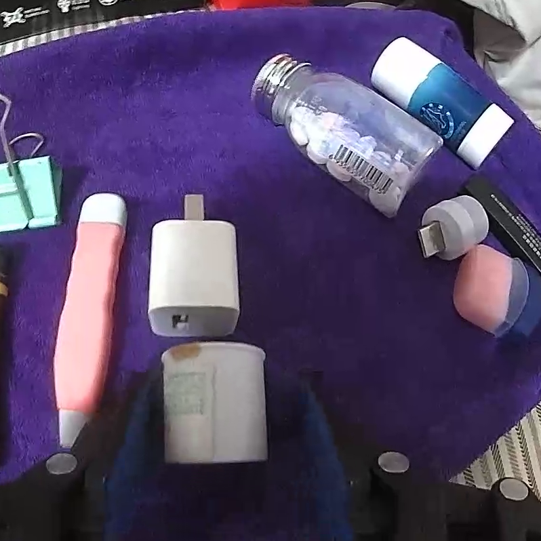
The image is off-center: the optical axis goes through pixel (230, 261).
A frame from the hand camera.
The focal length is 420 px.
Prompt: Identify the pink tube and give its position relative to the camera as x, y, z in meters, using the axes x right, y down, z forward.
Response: [-0.044, 0.025, 0.119]

